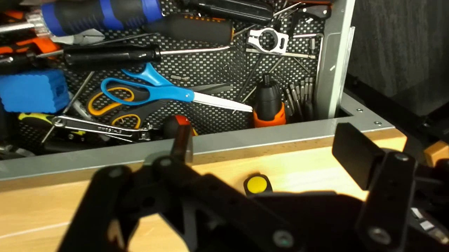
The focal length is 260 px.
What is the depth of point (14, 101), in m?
0.336
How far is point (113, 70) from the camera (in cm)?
36.7
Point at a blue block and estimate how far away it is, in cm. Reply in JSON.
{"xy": [33, 90], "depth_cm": 33.2}
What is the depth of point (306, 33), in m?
0.387
